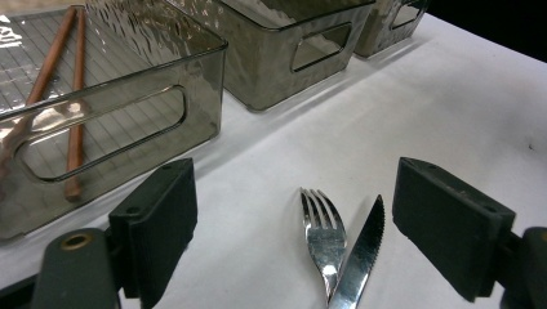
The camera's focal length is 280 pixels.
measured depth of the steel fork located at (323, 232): 16.4 cm
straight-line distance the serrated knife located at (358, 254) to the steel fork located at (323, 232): 2.5 cm
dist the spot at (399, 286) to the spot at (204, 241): 12.0 cm
